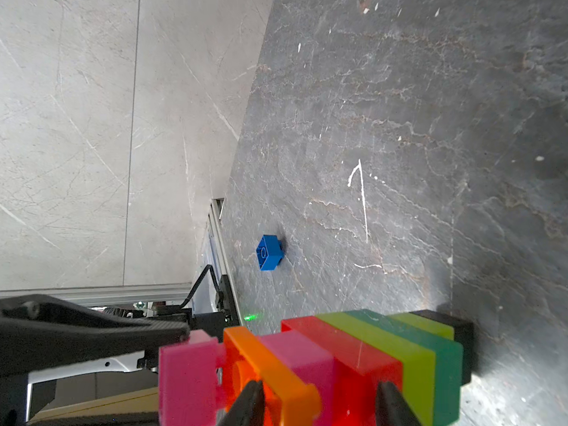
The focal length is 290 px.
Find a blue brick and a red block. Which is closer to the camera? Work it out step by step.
Blue brick: pixel (269, 252), depth ≈ 36.0 cm
Red block: pixel (372, 362), depth ≈ 11.8 cm
Compare the depths: 11.8 < 36.0
Closer to the camera: red block
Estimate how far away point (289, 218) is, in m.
0.366
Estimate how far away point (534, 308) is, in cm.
14.1
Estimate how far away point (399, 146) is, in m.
0.217
